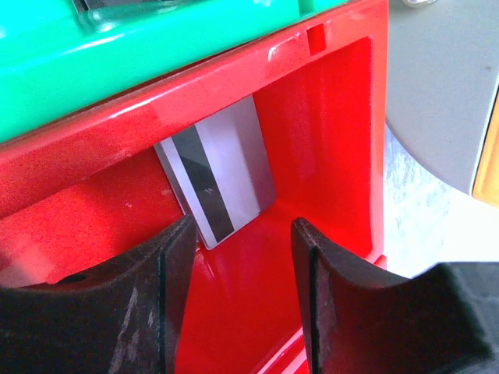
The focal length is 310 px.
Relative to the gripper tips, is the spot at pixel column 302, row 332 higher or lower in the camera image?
lower
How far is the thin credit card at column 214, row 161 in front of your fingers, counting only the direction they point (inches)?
approx. 1.1 inches
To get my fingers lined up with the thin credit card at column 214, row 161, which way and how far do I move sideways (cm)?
left 1.8 centimetres
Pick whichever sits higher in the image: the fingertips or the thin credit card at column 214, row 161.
the thin credit card at column 214, row 161
